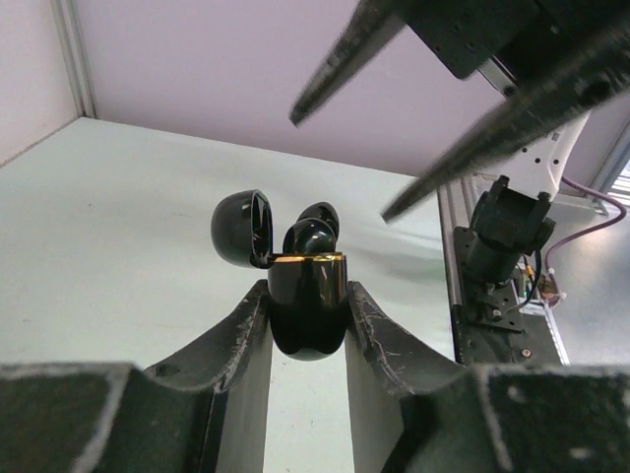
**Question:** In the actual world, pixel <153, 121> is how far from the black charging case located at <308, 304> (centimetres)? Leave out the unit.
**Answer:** 86.8

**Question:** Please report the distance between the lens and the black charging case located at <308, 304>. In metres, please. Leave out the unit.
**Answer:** 0.111

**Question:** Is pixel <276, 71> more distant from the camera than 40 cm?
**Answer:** yes

